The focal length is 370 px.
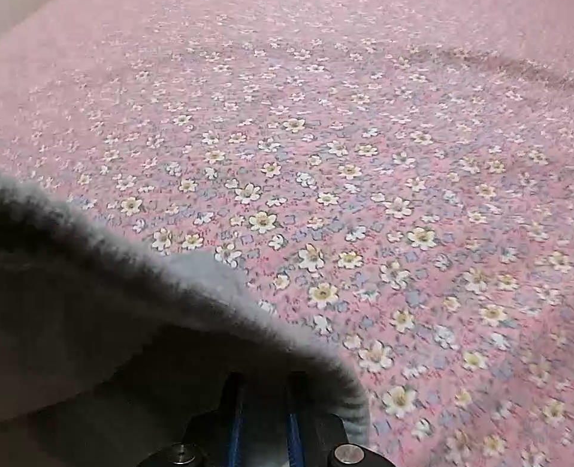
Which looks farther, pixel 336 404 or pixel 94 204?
pixel 94 204

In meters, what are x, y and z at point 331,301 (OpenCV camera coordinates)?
(0.017, 0.025, 0.136)

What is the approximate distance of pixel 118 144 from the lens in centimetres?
20.5

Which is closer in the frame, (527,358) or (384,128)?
(527,358)

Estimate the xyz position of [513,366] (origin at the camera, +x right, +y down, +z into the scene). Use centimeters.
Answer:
(8.7, 4.6, 11.4)

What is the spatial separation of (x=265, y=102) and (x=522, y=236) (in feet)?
0.507

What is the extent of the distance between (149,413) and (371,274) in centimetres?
9.7

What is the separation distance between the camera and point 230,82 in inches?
9.09

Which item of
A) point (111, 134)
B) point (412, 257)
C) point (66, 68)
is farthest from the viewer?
point (66, 68)

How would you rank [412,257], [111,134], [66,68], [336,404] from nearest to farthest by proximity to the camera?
[336,404]
[412,257]
[111,134]
[66,68]

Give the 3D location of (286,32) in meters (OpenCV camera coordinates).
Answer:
(0.002, -0.169, 0.278)

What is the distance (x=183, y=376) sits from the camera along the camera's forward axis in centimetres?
11.3

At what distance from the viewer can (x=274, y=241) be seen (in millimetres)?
153

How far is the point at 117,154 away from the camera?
20.0cm

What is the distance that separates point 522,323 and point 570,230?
0.063 metres

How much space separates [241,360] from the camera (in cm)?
10.8

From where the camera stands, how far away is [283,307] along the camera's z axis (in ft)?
0.447

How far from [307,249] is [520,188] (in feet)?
0.376

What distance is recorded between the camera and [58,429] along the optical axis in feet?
0.356

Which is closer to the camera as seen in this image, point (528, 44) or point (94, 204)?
point (94, 204)

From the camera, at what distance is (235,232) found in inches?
6.20

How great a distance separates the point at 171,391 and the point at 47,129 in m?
0.237
